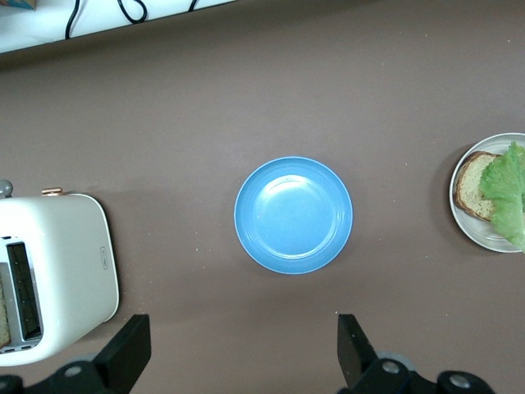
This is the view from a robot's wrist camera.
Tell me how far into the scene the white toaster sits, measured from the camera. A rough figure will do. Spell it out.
forty-two centimetres
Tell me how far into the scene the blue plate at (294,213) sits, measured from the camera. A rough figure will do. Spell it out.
fifty-five centimetres
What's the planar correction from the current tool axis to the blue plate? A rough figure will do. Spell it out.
six centimetres right; one centimetre up
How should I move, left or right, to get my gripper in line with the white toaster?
left
